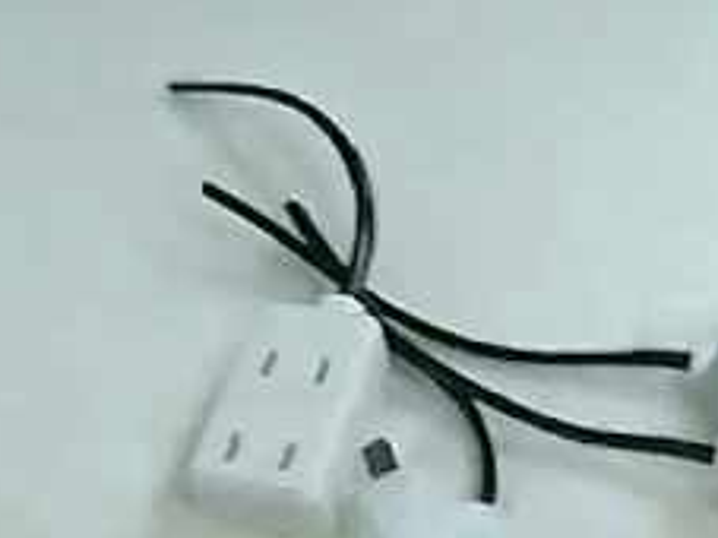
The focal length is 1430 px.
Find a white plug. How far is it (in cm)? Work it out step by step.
Pixel: (289, 419)
Edge pixels: (247, 520), (342, 299)
Size in pixels = √((342 − 247)² + (520 − 299)²) = 241 px
Real size ≈ 5.5 cm
Depth = focal length × real size ÷ size in pixels = 1430 × 5.5 ÷ 241 = 32.6 cm
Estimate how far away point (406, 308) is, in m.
0.34
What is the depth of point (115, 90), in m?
0.40
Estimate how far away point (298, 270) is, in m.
0.35
